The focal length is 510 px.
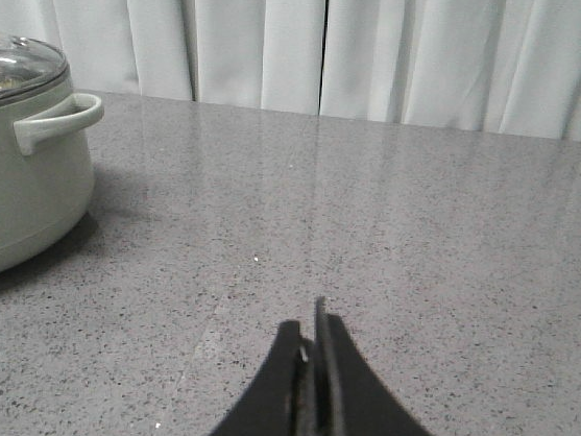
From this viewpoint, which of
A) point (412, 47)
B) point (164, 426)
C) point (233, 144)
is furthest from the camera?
point (412, 47)

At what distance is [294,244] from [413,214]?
13.7 centimetres

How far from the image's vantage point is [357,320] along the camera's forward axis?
0.372 m

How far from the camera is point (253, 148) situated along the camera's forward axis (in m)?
0.650

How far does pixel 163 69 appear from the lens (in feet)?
2.612

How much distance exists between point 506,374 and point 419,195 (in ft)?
0.843

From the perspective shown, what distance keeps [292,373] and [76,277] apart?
0.356m

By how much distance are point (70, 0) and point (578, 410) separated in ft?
2.640

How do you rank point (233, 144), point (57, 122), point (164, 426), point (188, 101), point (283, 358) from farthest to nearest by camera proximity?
point (188, 101)
point (233, 144)
point (57, 122)
point (164, 426)
point (283, 358)

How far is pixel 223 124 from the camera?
28.38 inches

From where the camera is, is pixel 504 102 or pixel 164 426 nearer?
pixel 164 426

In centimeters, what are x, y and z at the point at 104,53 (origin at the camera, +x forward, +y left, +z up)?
(80.3, 28.5, 25.3)

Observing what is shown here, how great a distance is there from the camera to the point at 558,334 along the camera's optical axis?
14.48 inches

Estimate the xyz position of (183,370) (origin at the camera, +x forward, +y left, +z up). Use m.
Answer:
(0.324, 0.067, -0.095)

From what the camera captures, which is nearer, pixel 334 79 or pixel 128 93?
pixel 334 79

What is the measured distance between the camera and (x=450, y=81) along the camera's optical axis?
0.721 m

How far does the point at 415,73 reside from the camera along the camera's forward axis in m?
0.726

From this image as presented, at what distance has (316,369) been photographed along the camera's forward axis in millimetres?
96

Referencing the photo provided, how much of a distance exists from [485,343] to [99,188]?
15.57 inches

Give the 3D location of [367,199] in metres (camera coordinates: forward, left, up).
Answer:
(0.540, -0.082, 0.019)

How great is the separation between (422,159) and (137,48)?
459 mm

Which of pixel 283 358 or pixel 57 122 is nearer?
pixel 283 358

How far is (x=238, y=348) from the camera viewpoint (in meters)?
0.342
